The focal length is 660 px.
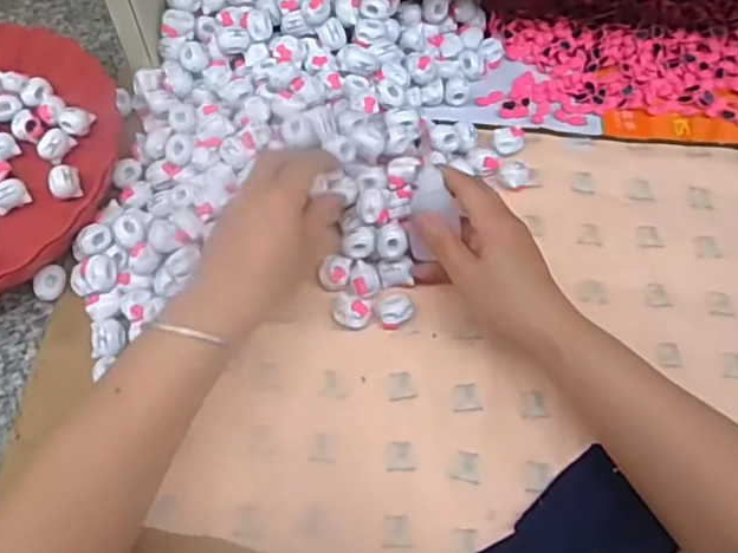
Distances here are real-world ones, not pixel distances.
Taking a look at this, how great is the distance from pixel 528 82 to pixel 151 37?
30.9 cm

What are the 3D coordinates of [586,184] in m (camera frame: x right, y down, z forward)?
(0.170, -0.075, 0.527)

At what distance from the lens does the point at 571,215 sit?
0.51 meters

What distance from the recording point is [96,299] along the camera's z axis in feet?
1.49

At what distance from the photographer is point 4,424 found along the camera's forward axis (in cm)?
44.4

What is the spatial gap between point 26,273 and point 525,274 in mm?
332

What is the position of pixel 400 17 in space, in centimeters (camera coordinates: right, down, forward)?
(2.6, -22.1, 54.1)

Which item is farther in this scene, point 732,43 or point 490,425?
point 732,43

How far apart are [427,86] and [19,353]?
361 millimetres

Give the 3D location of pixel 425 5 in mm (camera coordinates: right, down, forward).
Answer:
(46, -229, 538)

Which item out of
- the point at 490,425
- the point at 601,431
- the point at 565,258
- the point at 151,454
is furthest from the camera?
the point at 565,258

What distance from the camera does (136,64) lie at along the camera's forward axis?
0.51 m

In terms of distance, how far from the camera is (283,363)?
45.8 centimetres

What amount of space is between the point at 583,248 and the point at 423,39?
0.21 metres

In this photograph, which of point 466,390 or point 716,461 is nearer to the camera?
point 716,461

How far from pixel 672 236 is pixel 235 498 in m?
0.36

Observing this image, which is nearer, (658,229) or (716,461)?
(716,461)

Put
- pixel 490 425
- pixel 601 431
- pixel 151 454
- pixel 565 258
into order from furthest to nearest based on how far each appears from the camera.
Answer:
pixel 565 258 > pixel 490 425 > pixel 601 431 > pixel 151 454

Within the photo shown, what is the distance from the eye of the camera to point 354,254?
0.47m

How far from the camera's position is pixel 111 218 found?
1.584 ft

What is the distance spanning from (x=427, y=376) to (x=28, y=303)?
289mm

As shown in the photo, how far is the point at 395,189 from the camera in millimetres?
477

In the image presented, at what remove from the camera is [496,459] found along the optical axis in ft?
1.46
